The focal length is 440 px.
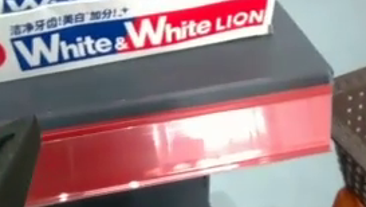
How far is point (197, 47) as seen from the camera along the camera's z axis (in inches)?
11.47

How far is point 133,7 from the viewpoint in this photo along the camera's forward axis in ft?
0.861

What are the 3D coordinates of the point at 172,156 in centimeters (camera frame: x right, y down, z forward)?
(-0.6, 3.2, 25.7)

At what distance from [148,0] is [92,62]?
0.053 m

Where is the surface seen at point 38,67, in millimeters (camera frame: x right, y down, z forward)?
(-88, -21, 271)

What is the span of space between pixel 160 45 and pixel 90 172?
0.303ft

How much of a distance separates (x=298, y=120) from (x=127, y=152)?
0.339 ft

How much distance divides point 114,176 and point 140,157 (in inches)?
0.73

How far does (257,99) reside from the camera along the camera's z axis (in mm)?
259

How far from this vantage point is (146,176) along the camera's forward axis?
0.845ft

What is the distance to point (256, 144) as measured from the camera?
0.264 meters

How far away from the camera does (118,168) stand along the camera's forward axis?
25.3 cm

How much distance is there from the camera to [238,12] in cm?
28.5

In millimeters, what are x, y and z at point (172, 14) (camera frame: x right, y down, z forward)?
(-7, -53, 272)

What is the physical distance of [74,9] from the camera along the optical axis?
0.834ft

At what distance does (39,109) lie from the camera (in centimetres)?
24.6
